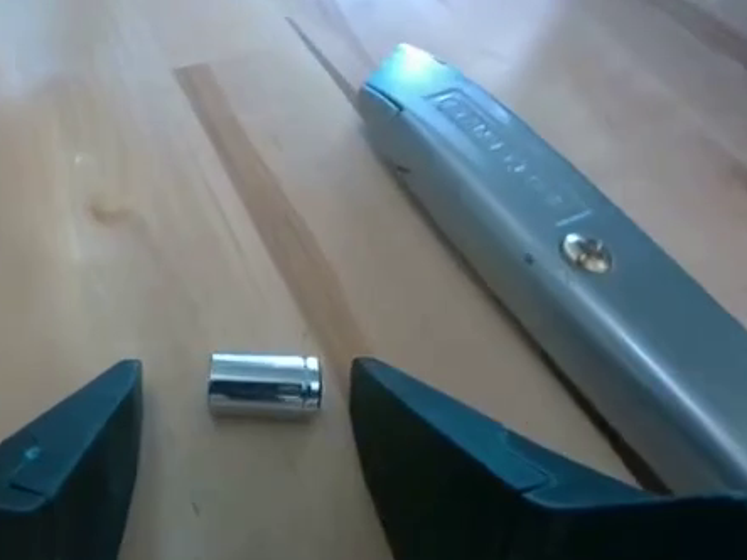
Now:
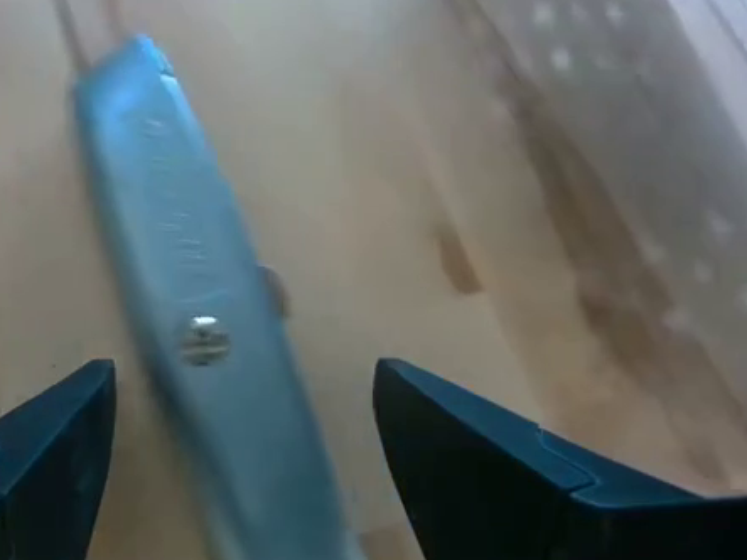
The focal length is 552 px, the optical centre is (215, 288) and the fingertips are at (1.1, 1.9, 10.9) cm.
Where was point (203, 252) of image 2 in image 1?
[551, 185]
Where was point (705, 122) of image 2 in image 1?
out of view
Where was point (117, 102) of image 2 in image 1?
[409, 86]
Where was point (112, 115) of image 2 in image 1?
[413, 97]
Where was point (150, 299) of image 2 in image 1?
[518, 229]
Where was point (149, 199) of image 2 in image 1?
[479, 152]
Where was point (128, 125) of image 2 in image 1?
[431, 102]
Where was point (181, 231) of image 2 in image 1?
[522, 172]
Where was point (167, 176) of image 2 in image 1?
[486, 133]
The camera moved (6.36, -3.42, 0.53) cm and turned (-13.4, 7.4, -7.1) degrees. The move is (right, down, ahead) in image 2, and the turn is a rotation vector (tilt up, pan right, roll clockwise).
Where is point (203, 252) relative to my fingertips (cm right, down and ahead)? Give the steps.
Same point in image 1: (551, 185)
Lens distortion: small
With the camera's turn undone = (551, 185) rotated by (13.4, -7.4, 7.1) degrees = (495, 95)
Shift in x = 495 − 203 = 292 px
Pixels from centre = 495 − 215 = 280 px
Depth = (focal length × move right − pixels from centre × move ahead) / shift = (552 × 6.36 − 280 × 0.53) / 292 = (3510.72 − 148.4) / 292 = 3362.32 / 292 = 11.5 cm
Right of the camera = (x − centre x) × depth / focal length = (203 − 215) × 11.5 / 552 = -0.2 cm
Down from the camera = (y − centre y) × depth / focal length = (252 − 288) × 11.5 / 552 = -0.8 cm
From the fingertips = (right, down, depth) − fingertips = (-0.2, -0.8, 11.5) − (1.1, 1.9, 10.9) = (-1.3, -2.7, 0.6) cm
Between the fingers? no
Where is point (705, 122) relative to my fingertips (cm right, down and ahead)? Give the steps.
Same point in image 1: out of view, so can't triangulate
Depth by eye ≈ 17.9 cm
Right of the camera ≈ 16.1 cm
Down from the camera ≈ -5.5 cm
From the fingertips = (right, down, depth) − fingertips = (16.1, -5.5, 17.9) − (1.1, 1.9, 10.9) = (15.0, -7.4, 7.0) cm
Between the fingers? no
